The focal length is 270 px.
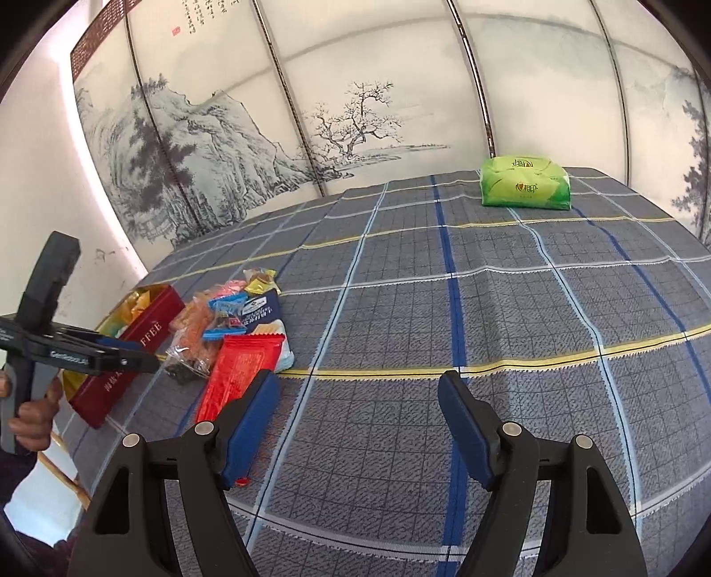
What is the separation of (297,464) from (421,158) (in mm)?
712

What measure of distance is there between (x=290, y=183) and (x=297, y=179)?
0.028 m

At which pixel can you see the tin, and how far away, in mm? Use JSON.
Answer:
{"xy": [157, 321], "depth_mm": 298}

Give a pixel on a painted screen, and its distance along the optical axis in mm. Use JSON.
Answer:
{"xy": [311, 111], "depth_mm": 611}

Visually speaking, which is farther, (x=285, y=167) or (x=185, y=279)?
(x=285, y=167)

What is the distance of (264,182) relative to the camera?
76.1 centimetres

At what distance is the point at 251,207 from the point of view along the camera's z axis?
2.681 ft

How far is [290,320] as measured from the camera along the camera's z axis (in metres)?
0.258

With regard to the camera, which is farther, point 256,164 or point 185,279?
point 256,164

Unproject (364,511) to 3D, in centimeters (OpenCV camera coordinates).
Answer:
(0.4, 10.6, 10.7)

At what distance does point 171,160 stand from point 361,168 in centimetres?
68.2

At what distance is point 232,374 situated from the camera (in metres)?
0.179

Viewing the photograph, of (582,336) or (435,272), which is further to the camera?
(435,272)

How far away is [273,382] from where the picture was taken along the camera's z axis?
0.103 meters

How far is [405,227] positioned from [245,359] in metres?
0.264

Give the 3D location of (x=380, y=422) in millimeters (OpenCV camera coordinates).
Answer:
(14, 71, 149)

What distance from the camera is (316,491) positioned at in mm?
122

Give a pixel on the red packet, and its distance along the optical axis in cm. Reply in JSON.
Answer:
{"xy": [242, 369], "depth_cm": 17.9}

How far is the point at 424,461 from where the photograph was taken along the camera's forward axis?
4.80 inches

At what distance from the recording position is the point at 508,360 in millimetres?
153

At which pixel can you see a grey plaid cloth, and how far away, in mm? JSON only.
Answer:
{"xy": [489, 311], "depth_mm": 190}

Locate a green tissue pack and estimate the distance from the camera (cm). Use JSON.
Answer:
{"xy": [525, 187], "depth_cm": 29.3}
